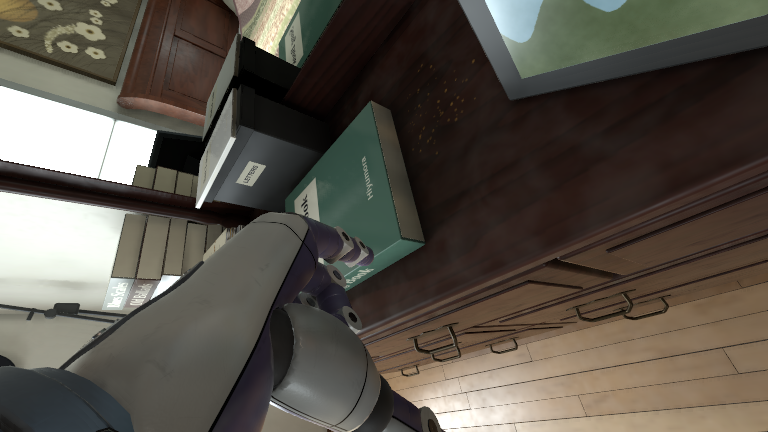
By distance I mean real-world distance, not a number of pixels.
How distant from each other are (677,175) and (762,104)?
0.055 metres

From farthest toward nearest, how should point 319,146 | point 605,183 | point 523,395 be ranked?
1. point 523,395
2. point 319,146
3. point 605,183

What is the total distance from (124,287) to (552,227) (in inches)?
37.28

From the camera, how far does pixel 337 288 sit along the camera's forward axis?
6.92 inches

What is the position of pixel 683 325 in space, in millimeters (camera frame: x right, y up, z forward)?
(771, -282, 841)

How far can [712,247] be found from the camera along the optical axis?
15.54 inches

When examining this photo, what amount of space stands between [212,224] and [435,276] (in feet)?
2.351

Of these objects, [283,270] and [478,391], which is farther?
[478,391]

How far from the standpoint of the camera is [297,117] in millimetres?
592

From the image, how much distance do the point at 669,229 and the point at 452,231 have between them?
7.32 inches

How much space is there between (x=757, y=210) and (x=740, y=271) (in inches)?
18.25

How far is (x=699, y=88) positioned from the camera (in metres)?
0.219

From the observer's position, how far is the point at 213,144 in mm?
583

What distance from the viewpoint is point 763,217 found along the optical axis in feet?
0.976

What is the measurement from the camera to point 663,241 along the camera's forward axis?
307 millimetres

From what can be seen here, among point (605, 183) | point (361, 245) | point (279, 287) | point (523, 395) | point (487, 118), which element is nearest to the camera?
point (279, 287)

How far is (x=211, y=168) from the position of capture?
55.6 centimetres

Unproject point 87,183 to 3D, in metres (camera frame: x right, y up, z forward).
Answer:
(-0.632, 0.069, 0.696)

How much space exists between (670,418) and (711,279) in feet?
1.525

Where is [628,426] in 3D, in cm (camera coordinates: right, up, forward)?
(66.4, -57.2, 88.7)

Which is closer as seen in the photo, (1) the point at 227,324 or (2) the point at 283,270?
(1) the point at 227,324

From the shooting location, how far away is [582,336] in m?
1.009

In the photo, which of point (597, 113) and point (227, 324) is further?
point (597, 113)
